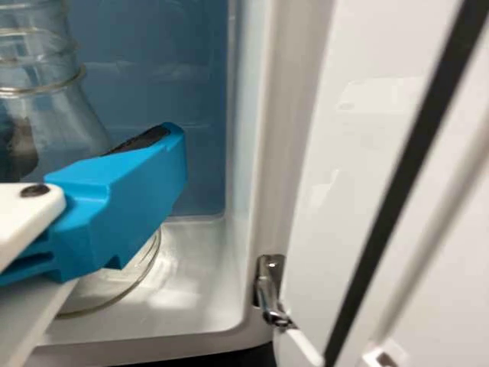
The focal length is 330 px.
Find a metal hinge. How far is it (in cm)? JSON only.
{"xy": [267, 278], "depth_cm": 14.4}
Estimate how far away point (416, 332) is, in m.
0.087
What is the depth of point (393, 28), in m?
0.066
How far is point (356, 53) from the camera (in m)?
0.075
